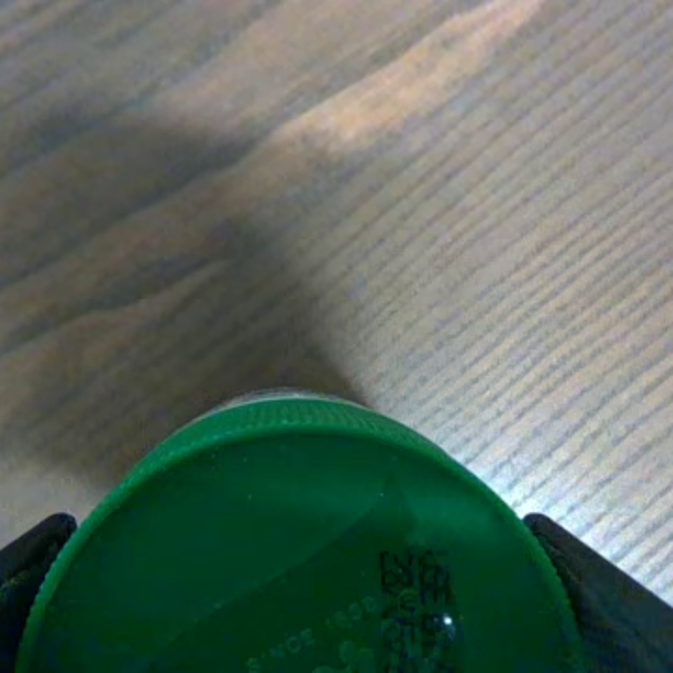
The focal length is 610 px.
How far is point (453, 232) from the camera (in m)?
0.157
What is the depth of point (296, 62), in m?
0.157
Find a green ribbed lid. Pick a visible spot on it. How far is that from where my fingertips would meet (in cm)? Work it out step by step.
Where the fingertips would meet: at (282, 552), depth ≈ 9.5 cm
Green ribbed lid: at (298, 544), depth ≈ 7.7 cm
Ahead = object depth − fingertip depth = 7.7 − 9.5 = -1.8 cm
Right of the fingertips ≈ 0.2 cm
Down from the fingertips ≈ -0.7 cm
Distance = √(ahead² + right² + down²) = √((-1.8)² + 0.2² + (-0.7)²) = 1.9 cm
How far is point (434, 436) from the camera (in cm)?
15.4
